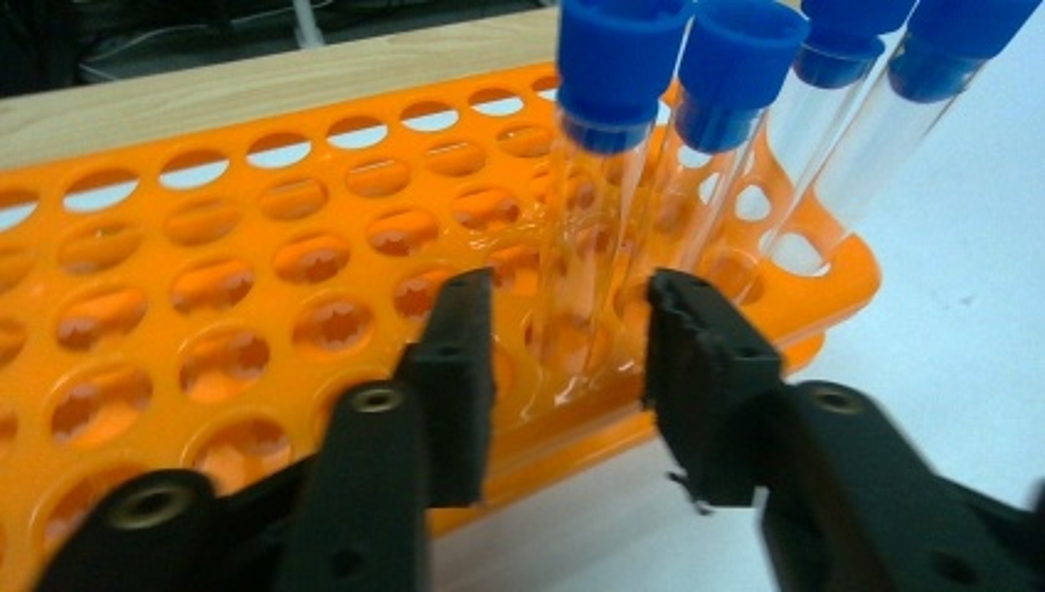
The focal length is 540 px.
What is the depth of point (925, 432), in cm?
16.0
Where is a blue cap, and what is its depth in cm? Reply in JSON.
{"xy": [619, 33], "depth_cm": 6.1}
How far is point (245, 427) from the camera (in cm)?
10.3
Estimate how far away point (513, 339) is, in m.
0.117
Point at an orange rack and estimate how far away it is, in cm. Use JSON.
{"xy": [230, 257], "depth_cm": 12.8}
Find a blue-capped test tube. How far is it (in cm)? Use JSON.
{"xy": [959, 30], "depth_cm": 8.7}
